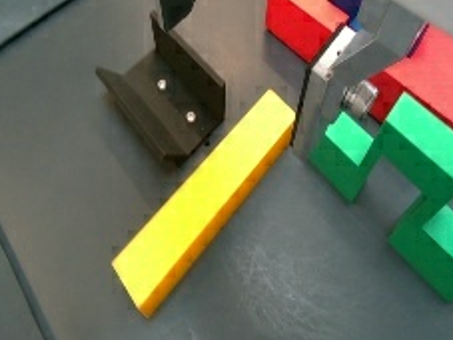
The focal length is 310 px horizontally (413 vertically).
The yellow bar has a width of 4.8 cm.
The yellow bar sits 25.4 cm from the camera.
